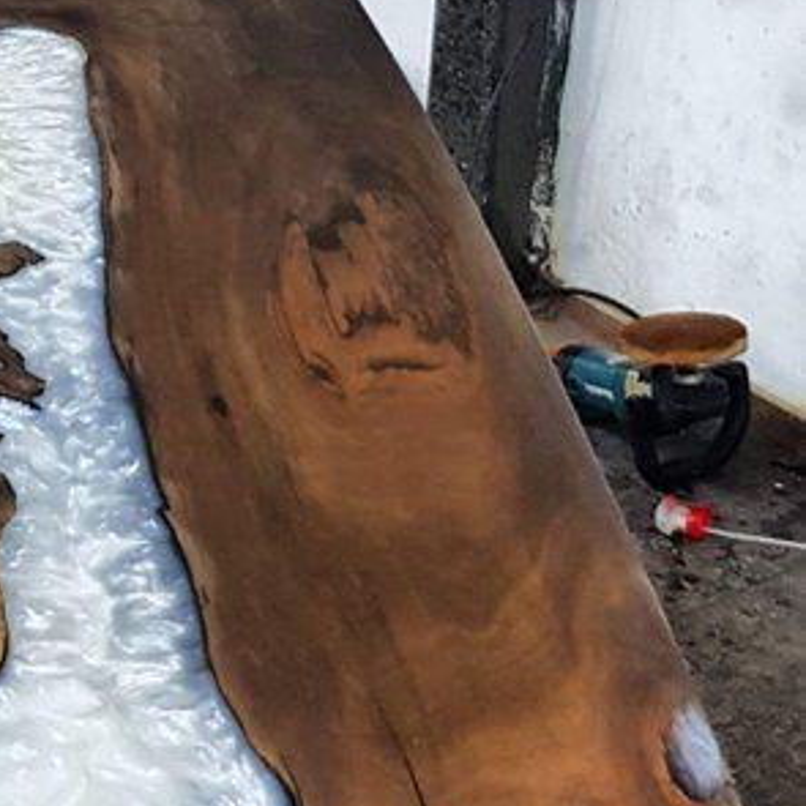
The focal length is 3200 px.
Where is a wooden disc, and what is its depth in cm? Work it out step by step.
Pixel: (684, 340)
Edge pixels: (618, 340), (744, 337)
Span in pixels = sqrt((744 - 618)^2 + (340 - 337)^2) = 126 px
Actual span: about 17.0 cm
Depth = focal length * actual span / span in pixels = 3200 * 17.0 / 126 = 431.7 cm
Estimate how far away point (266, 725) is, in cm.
255.1
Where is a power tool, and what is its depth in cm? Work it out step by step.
Pixel: (668, 392)
Edge pixels: (561, 348), (744, 424)
Span in pixels = sqrt((744 - 561)^2 + (424 - 348)^2) = 198 px
Actual span: about 26.9 cm
Depth = focal length * actual span / span in pixels = 3200 * 26.9 / 198 = 434.7 cm
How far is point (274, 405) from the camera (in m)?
2.814
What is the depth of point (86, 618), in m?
2.637
